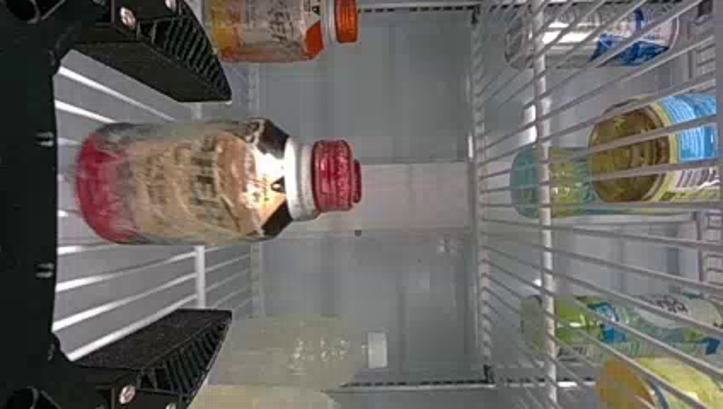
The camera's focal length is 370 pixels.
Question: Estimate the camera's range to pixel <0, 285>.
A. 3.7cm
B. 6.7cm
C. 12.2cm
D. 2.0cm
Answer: B

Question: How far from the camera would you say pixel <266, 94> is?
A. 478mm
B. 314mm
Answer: A

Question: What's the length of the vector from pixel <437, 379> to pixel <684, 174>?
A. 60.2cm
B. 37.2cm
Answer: B

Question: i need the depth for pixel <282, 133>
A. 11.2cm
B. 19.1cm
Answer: B

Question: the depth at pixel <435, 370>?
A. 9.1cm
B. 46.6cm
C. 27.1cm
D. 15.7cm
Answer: B

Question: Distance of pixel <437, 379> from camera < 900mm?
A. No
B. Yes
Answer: B

